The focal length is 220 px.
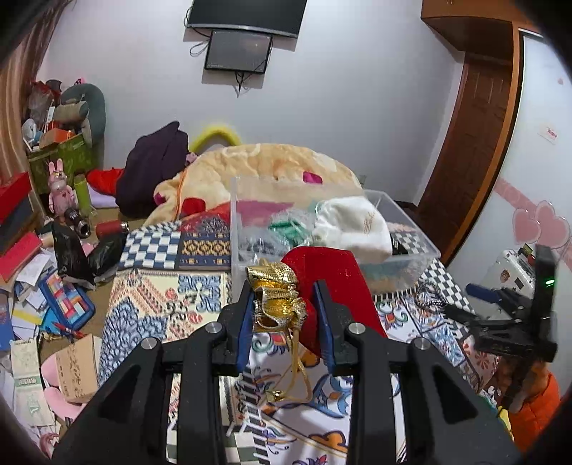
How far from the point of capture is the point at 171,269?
24.1cm

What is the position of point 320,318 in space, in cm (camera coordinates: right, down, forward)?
(1.5, 3.8, 8.9)

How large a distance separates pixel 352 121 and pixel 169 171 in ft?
4.753

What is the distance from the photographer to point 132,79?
3.085ft

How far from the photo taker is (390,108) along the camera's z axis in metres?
1.528

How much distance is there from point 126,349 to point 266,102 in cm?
155.5

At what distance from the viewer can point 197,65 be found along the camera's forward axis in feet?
3.452

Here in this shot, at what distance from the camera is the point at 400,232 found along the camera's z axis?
0.312 m

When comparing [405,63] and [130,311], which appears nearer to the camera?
[130,311]

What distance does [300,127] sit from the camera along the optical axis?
1507 millimetres

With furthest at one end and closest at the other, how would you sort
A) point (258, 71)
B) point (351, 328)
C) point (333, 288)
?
point (258, 71)
point (333, 288)
point (351, 328)

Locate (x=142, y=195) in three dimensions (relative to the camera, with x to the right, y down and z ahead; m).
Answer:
(-0.492, -0.122, 0.631)

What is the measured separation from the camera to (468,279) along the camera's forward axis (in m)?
1.045

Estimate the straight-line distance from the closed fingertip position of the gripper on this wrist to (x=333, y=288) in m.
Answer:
0.029

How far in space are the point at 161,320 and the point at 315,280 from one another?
0.175 meters

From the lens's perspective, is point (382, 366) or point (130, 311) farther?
point (130, 311)

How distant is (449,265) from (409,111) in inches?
54.46

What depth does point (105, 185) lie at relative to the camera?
714 millimetres

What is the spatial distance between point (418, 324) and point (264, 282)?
24.3cm

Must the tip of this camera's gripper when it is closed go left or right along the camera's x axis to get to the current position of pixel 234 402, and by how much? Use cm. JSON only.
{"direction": "left", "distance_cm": 4.4}

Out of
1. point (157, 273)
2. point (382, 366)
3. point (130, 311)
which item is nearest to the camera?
point (382, 366)

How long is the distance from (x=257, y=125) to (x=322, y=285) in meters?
1.550

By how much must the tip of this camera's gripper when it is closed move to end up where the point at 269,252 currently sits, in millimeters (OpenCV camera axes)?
(-16, -15, 78)

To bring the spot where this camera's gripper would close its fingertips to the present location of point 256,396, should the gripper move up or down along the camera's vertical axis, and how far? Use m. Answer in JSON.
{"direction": "down", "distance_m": 0.107}

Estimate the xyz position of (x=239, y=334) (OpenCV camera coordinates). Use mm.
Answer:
(-17, 38, 73)

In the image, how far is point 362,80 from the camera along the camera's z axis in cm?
134.3
